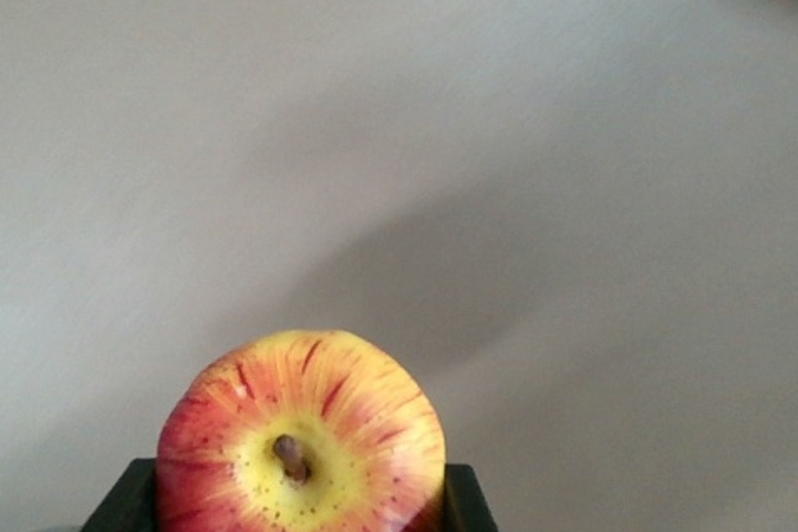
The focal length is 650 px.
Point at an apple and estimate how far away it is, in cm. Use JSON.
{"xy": [300, 458], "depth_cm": 13.8}
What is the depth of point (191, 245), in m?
0.300
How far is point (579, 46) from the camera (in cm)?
31.6
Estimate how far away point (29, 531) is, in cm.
30.2
